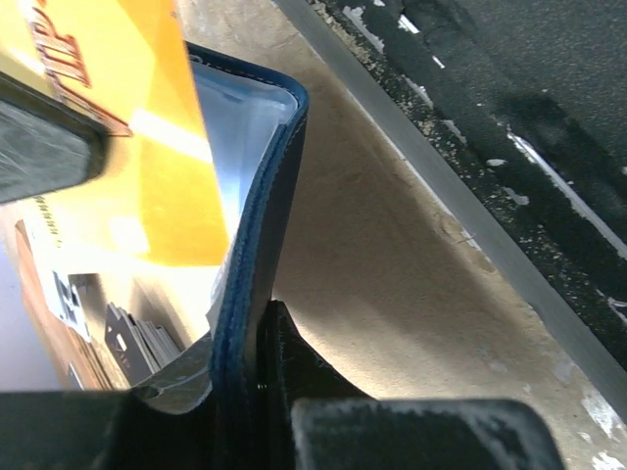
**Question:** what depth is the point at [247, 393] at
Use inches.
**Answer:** Estimated at 3.0 in.

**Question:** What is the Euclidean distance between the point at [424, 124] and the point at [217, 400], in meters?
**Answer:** It comes to 0.083 m.

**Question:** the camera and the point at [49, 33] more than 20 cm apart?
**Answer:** No.

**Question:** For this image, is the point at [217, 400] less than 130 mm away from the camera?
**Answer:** Yes.

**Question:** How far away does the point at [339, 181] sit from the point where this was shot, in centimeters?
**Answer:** Close to 13.7 cm.

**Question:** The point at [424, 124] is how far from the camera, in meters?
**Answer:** 0.111 m or so.

